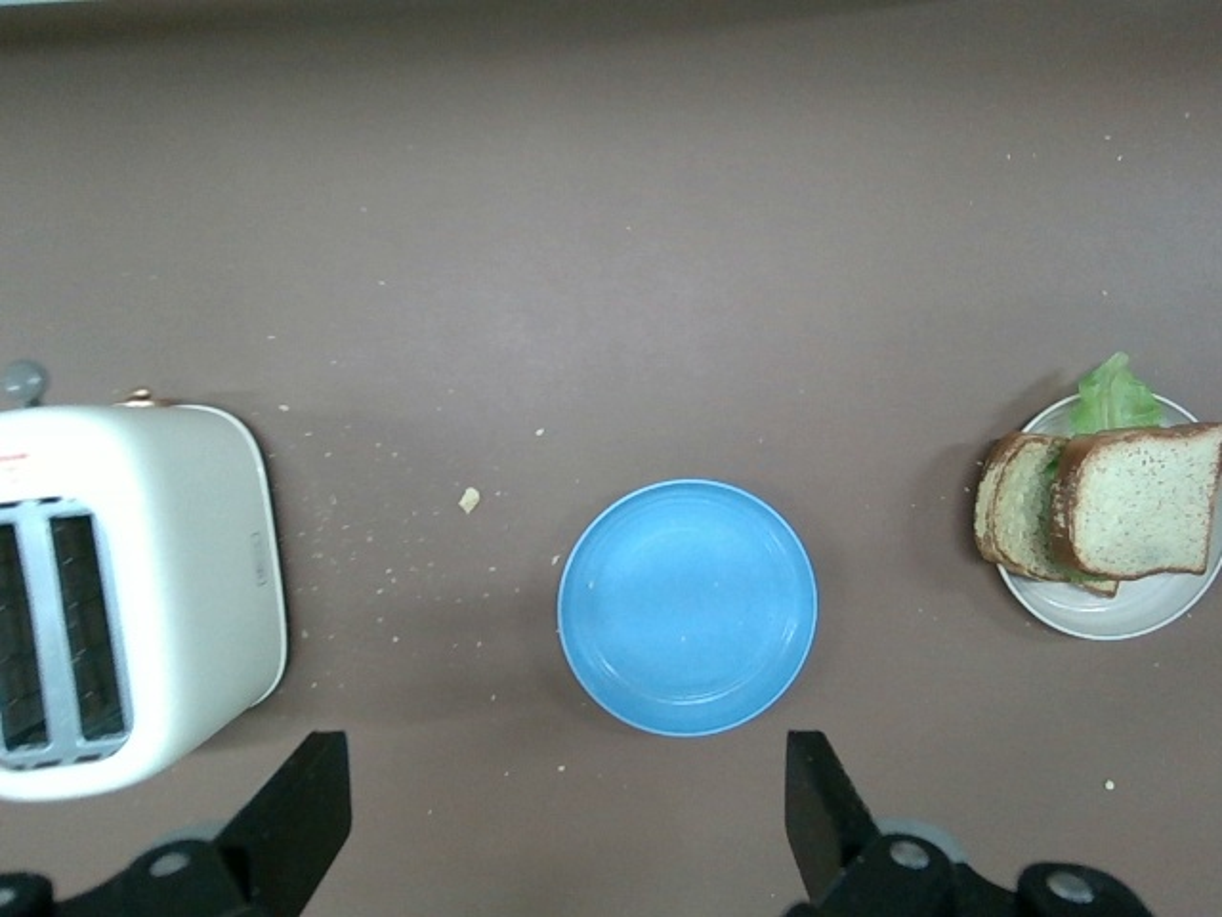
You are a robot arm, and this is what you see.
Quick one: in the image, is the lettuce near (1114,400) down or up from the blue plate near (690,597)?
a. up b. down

a

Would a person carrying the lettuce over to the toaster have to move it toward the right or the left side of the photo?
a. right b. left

b

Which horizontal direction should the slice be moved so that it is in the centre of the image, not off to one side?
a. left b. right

a

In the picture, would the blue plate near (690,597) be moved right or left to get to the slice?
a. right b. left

a

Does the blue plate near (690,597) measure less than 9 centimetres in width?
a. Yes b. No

b

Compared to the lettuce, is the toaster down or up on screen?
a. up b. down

b

